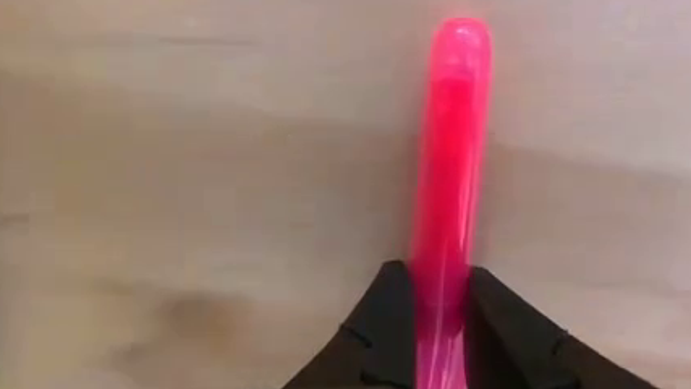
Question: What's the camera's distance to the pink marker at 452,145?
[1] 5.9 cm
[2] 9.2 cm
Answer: [2]

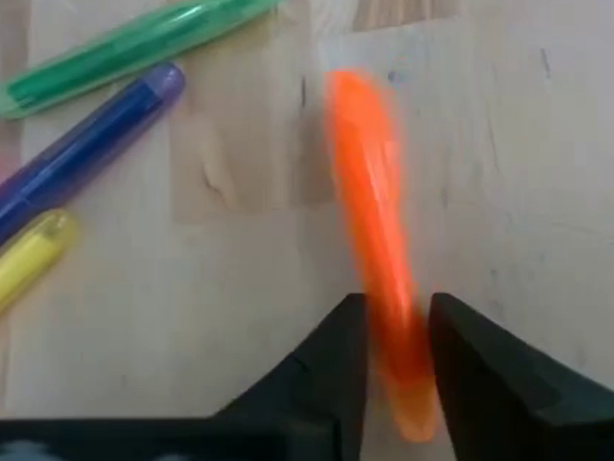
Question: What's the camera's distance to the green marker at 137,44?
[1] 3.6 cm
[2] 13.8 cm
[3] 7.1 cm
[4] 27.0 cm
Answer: [2]

